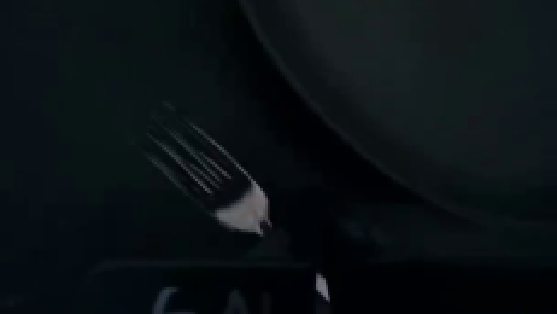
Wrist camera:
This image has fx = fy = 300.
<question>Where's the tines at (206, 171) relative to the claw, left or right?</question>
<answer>left</answer>
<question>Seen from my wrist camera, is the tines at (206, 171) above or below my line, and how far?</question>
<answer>up 0.6 cm</answer>
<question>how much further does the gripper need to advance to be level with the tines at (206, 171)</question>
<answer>1.5 cm</answer>
